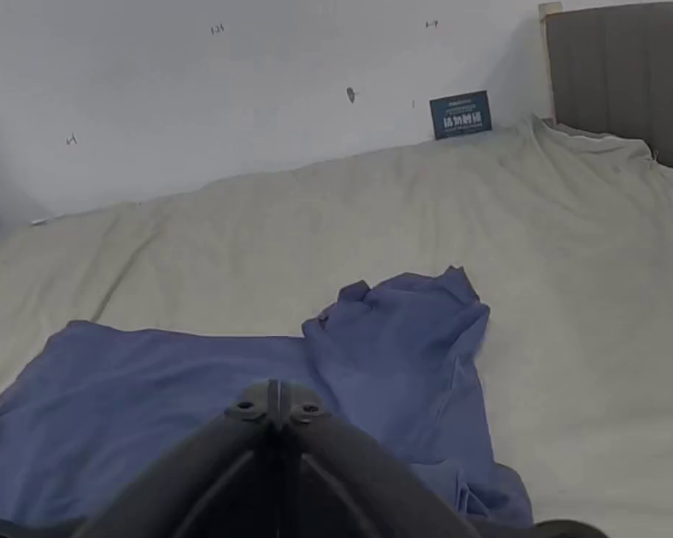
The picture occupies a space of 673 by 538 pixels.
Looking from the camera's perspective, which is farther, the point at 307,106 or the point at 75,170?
the point at 75,170

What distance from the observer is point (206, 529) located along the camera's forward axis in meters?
0.065

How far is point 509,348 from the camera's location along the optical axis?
39.7cm

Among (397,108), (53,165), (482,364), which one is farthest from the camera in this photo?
(53,165)

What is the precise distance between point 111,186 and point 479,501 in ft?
4.686

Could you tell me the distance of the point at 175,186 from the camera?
1277 millimetres

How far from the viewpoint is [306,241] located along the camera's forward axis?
2.299 ft

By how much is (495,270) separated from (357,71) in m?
0.820

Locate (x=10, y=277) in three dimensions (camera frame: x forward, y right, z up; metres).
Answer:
(0.797, -0.775, -0.052)

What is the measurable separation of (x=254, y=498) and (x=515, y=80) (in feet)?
4.210

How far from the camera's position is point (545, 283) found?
457 mm

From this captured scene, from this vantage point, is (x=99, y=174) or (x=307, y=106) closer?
(x=307, y=106)

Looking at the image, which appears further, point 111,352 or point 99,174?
point 99,174

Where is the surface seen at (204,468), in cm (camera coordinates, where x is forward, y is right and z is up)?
(7.2, -2.3, -3.9)

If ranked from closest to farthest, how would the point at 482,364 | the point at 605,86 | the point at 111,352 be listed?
the point at 482,364 → the point at 111,352 → the point at 605,86

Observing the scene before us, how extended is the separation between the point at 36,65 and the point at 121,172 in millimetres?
520

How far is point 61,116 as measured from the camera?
116.3cm

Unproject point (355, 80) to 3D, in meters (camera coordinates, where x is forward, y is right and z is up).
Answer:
(1.103, 0.065, 0.531)

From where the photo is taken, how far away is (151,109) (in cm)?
115.3

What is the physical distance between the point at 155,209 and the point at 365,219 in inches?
25.47

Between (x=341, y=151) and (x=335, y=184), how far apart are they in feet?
0.985

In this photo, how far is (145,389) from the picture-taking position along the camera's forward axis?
402 millimetres

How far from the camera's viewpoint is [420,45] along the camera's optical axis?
3.438ft
